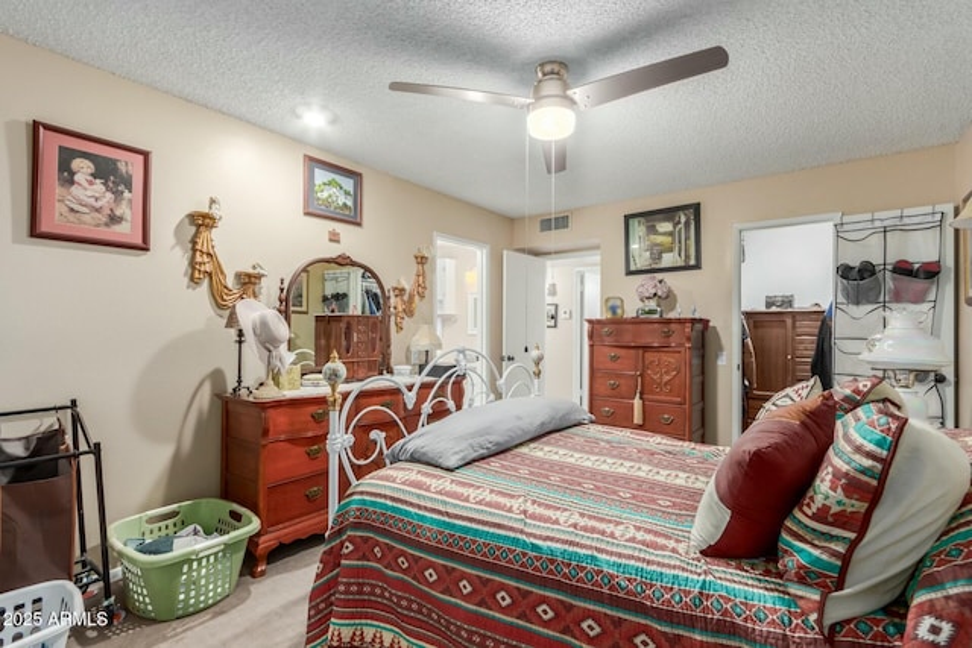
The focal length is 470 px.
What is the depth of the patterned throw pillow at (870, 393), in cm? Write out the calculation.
Edge pixels: (832, 396), (898, 393)
True span ≈ 17.7 cm
Span in pixels = √((898 − 832)² + (396 − 393)²) = 66 px
Distance from the camera = focal length × true span ÷ span in pixels = 470 × 17.7 ÷ 66 = 126.0 cm
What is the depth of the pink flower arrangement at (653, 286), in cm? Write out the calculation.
Edge pixels: (635, 289), (672, 289)
True span ≈ 34.9 cm
Span in pixels = 672 − 635 = 37 px
Distance from the camera = focal length × true span ÷ span in pixels = 470 × 34.9 ÷ 37 = 443.3 cm
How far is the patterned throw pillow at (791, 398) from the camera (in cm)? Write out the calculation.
Edge pixels: (755, 415), (822, 386)
True span ≈ 25.5 cm
Span in pixels = √((822 − 755)² + (415 − 386)²) = 73 px
Distance from the camera = focal length × true span ÷ span in pixels = 470 × 25.5 ÷ 73 = 164.2 cm
